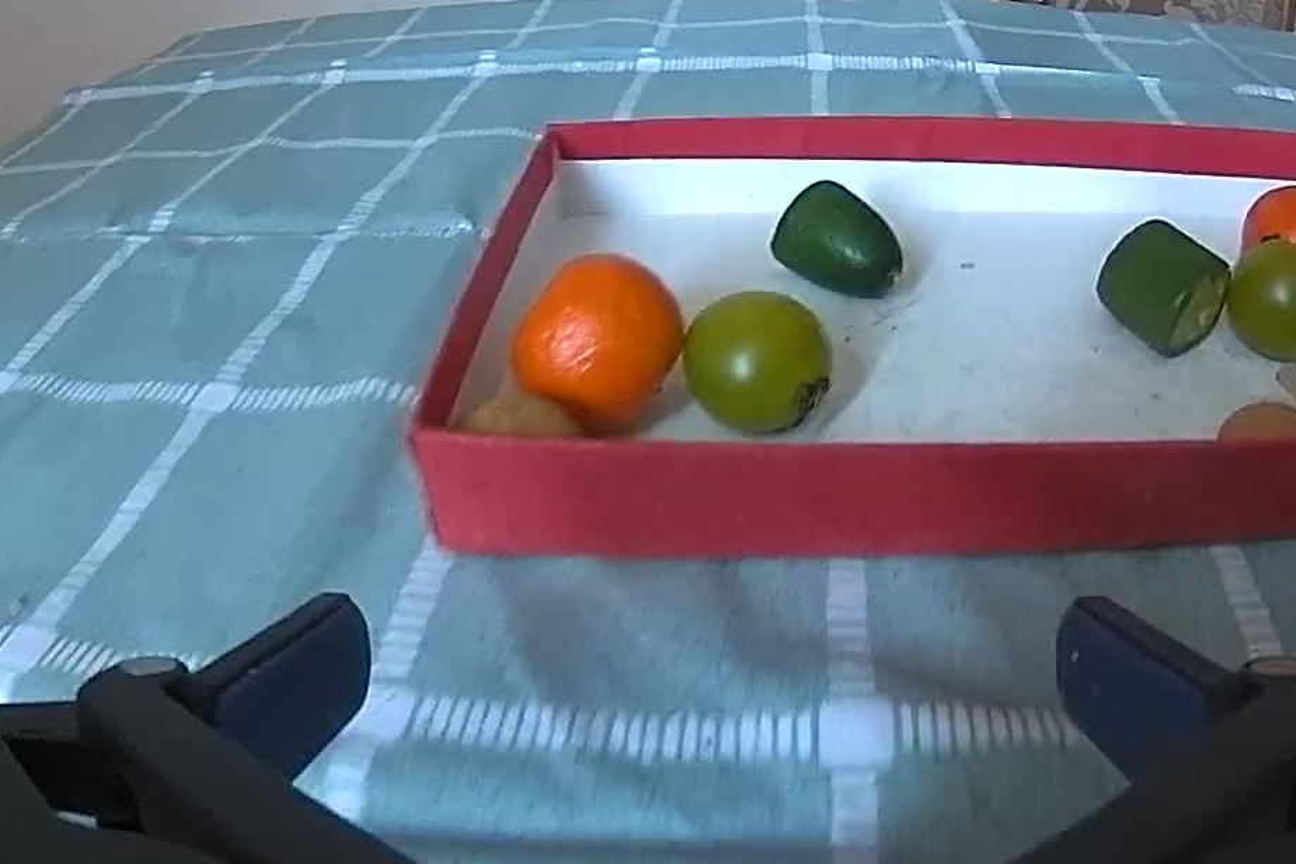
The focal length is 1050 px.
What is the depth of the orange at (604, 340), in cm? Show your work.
Physical size ≈ 3.5 cm
Opposite edges: (536, 298), (663, 378)
Apparent size = √((663 - 536)² + (378 - 298)²) = 150 px
Distance from the camera = focal length · physical size / apparent size = 1050 · 3.5 / 150 = 24.5 cm
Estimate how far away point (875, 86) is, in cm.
51.4
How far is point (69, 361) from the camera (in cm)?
29.8
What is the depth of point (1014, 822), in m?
0.160
